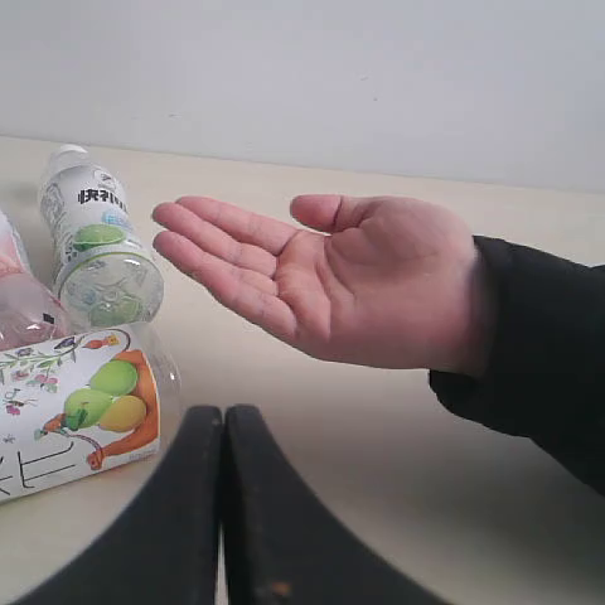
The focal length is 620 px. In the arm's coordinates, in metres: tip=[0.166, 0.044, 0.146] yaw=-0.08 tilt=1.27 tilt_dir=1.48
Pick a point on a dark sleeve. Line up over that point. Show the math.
Dark sleeve: at (550, 354)
Spot straight below the gripper: below the image
Gap right in the image ~ 0.127 m
Gap up in the image ~ 0.094 m
Image right, in the arm's axes = (cos(yaw), sin(yaw)) = (cos(-0.08), sin(-0.08)) = (0.997, -0.080)
Image up, in the arm's axes = (-sin(yaw), cos(yaw)) = (0.080, 0.997)
Move = gap right * image right + gap up * image up = 0.127 * (0.997, -0.080) + 0.094 * (0.080, 0.997) = (0.134, 0.084) m
Target = tip + move = (0.166, 0.044) + (0.134, 0.084) = (0.300, 0.128) m
Distance to move = sqrt(0.134**2 + 0.084**2) = 0.158 m
Lined up before moving (within 0.02 m)? 0.158 >= 0.02, so no
